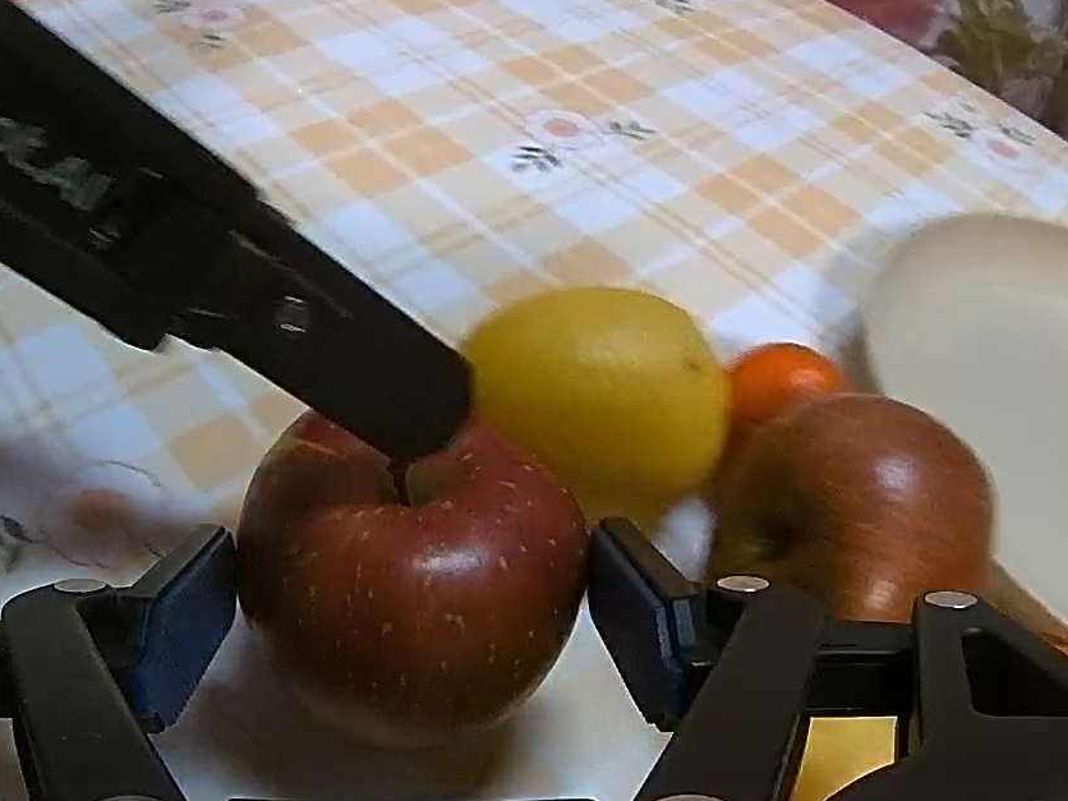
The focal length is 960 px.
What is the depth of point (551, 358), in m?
0.192
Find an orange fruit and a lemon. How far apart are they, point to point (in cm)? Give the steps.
Orange fruit: pixel (772, 378), depth ≈ 21.3 cm
Lemon: pixel (608, 383), depth ≈ 18.8 cm
Gap across the image ≈ 4.5 cm
Depth gap = 21.3 − 18.8 = 2.5 cm
Straight-line distance = √(gap across the image² + depth gap²) = √(4.5² + 2.5²) = 5.1 cm
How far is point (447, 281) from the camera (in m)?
0.286
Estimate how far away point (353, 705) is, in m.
0.121
